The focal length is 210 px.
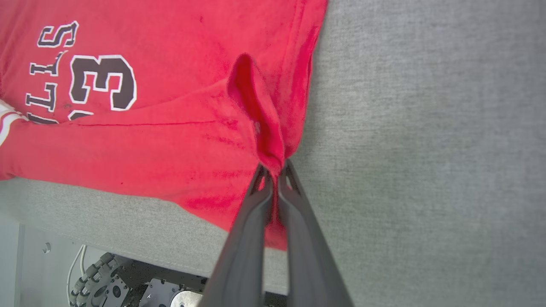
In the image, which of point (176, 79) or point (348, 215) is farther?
point (176, 79)

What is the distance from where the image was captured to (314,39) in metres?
0.121

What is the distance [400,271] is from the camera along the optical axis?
11.7 cm

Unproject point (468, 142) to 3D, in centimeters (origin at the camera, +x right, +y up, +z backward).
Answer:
(10.2, 0.4, -10.5)

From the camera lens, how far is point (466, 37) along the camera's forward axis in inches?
4.11

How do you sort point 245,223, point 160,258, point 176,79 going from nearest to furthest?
point 245,223, point 176,79, point 160,258

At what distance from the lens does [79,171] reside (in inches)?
7.11

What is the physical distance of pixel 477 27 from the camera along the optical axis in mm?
103

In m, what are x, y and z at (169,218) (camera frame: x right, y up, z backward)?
(-0.080, -0.053, -0.162)

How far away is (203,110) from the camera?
14.0 cm

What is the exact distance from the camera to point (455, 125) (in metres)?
0.106

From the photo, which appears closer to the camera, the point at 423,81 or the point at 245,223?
the point at 245,223

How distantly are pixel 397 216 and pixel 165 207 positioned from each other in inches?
6.30

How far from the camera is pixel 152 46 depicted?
6.11 inches

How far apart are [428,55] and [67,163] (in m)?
0.285

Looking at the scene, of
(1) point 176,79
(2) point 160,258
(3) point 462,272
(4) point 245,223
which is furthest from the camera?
(2) point 160,258

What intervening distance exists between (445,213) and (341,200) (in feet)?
0.178

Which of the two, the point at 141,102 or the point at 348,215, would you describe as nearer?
the point at 348,215

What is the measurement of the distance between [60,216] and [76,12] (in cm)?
20.0

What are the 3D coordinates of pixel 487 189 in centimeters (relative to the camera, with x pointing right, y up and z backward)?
(11.2, -2.0, -10.3)

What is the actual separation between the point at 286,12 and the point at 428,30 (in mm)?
79

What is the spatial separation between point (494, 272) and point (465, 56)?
11.6 centimetres

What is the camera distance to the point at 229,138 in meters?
0.136
